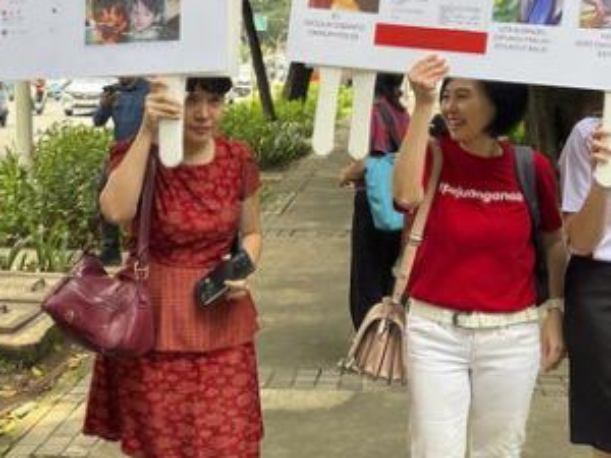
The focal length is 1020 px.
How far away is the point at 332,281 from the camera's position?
8.19 meters

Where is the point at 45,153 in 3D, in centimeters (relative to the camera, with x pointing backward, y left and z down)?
(-1114, 282, -82)

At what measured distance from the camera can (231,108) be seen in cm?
2006

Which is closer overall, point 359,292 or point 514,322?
point 514,322

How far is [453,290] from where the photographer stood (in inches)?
122

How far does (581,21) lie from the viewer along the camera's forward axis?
104 inches

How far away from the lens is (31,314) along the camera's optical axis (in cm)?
635

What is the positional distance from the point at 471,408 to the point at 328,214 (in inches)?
321

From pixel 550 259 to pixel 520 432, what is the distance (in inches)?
21.9

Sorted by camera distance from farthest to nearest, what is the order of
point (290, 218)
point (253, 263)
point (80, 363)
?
point (290, 218) → point (80, 363) → point (253, 263)

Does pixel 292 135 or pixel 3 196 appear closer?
pixel 3 196

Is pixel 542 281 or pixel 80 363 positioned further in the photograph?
pixel 80 363

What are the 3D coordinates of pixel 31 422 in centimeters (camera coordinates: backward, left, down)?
(-516, 135, 95)

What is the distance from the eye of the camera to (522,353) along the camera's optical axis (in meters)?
3.14

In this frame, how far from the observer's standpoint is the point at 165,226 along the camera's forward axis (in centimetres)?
312

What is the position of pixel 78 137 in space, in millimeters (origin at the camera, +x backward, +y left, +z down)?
(-12078, 2677, -1083)

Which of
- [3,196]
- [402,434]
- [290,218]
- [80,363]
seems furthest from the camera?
[290,218]

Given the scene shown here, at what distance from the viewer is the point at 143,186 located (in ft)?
10.1

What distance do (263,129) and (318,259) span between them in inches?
305

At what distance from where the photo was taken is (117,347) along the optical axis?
2.96 meters

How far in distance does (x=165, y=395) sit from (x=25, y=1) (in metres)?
1.22

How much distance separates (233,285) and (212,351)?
0.68 feet

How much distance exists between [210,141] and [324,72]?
1.95ft
